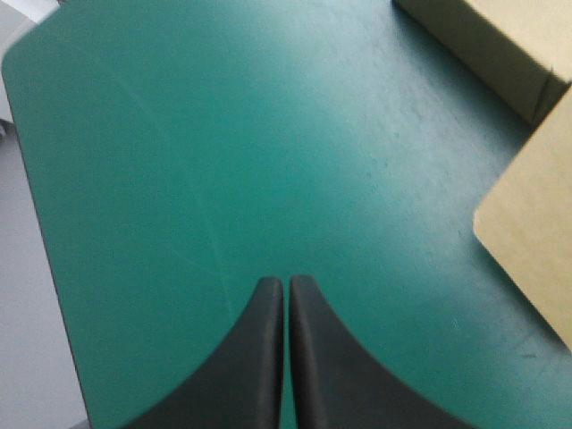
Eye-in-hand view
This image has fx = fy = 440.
Comparing the surface at 130,204 with the surface at 315,193, the object at greater depth is the surface at 130,204.
The nearer to the camera, of the surface at 88,207 and the surface at 389,138, is the surface at 389,138.
The camera is separated from the surface at 294,155 by 0.420 m.
